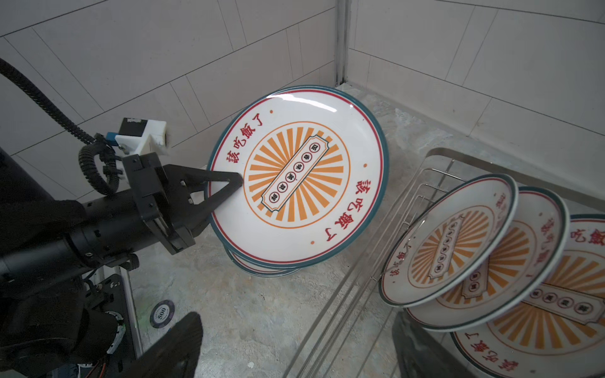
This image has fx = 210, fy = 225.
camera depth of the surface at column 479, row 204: 9.2 inches
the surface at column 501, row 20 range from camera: 14.3 inches
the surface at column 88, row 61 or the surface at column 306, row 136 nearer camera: The surface at column 306, row 136
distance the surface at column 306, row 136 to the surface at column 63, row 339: 14.0 inches
